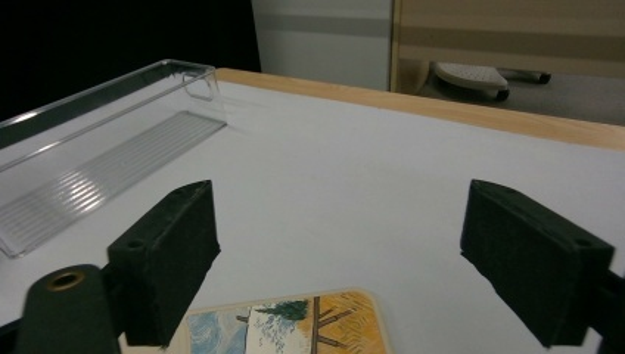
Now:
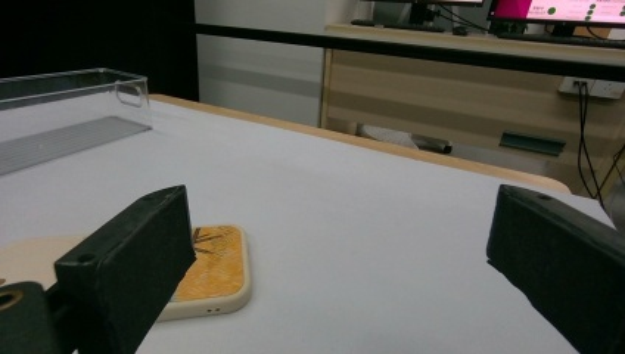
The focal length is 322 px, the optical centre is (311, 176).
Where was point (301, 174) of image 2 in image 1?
[415, 180]
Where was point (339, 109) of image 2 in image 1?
[412, 48]
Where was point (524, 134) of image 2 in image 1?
out of view
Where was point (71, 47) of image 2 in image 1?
[132, 22]
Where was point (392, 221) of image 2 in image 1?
hidden
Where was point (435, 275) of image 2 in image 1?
out of view
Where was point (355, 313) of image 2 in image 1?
out of view
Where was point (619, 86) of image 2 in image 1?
out of view
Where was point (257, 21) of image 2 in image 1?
out of view
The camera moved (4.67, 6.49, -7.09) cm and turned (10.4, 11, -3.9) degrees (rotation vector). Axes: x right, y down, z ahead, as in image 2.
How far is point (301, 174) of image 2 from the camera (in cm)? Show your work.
In image 1: (415, 180)
Lens distortion: small
Corrected for the turn = (415, 180) rotated by (-10.4, -11, 3.9) degrees = (349, 243)
Shift in y = 243 - 174 = 69 px
Pixels from centre = 243 - 176 = 67 px
Depth = (focal length * move down - pixels from centre * move ahead) / shift = (322 * 6.49 - 67 * (-7.09)) / 69 = (2089.78 - (-475.03)) / 69 = 2564.81 / 69 = 37.2 cm
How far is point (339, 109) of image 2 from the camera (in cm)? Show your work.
In image 1: (412, 48)
Lens distortion: small
Corrected for the turn = (412, 48) rotated by (-10.4, -11, 3.9) degrees = (350, 120)
Shift in x = 350 - 339 = 11 px
Pixels from centre = 350 - 311 = 39 px
Depth = (focal length * move right - pixels from centre * move ahead) / shift = (322 * 4.67 - 39 * (-7.09)) / 11 = (1503.74 - (-276.51)) / 11 = 1780.25 / 11 = 161.8 cm
